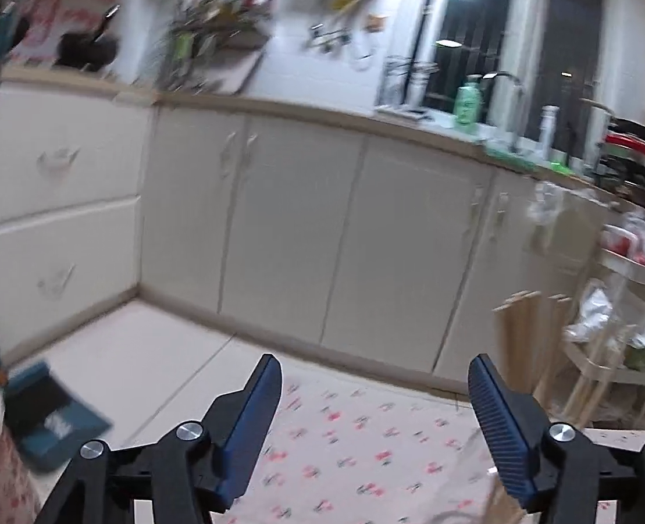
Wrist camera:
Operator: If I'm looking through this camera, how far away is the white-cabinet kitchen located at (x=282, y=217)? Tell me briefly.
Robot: Depth: 42.7 inches.
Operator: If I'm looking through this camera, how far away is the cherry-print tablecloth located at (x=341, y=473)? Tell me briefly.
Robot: Depth: 10.0 inches.
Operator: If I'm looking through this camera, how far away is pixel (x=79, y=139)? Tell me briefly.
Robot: Depth: 32.0 inches.
